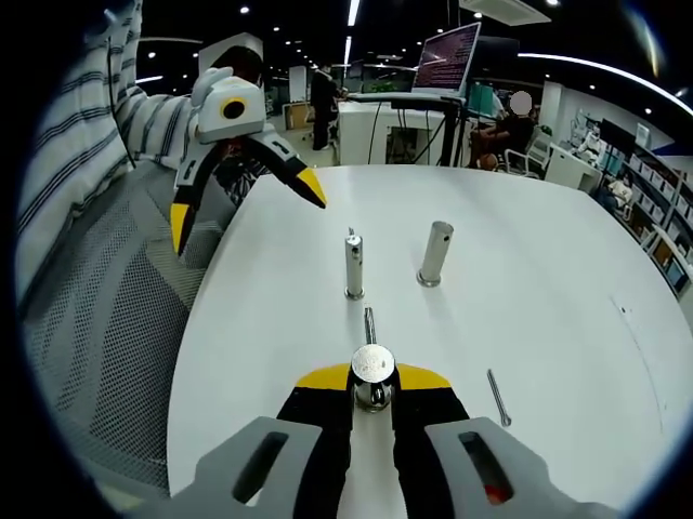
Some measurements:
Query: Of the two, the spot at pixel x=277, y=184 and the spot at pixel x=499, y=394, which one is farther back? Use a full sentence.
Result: Given the spot at pixel x=277, y=184 and the spot at pixel x=499, y=394, the farther one from the lens is the spot at pixel x=277, y=184.
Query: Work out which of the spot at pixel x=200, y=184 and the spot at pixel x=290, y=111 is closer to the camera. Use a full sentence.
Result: Of the spot at pixel x=200, y=184 and the spot at pixel x=290, y=111, the lower depth value goes to the spot at pixel x=200, y=184.
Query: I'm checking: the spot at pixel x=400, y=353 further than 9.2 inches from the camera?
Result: no
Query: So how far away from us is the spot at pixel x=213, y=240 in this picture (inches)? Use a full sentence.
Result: The camera sees the spot at pixel x=213, y=240 at a depth of 11.5 inches.
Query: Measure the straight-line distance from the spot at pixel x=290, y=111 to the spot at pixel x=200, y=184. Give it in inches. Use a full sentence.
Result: In the real scene, the spot at pixel x=290, y=111 and the spot at pixel x=200, y=184 are separated by 212.1 inches, point to point.
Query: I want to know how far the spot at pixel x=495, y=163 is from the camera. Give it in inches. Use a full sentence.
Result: The spot at pixel x=495, y=163 is at a depth of 64.4 inches.
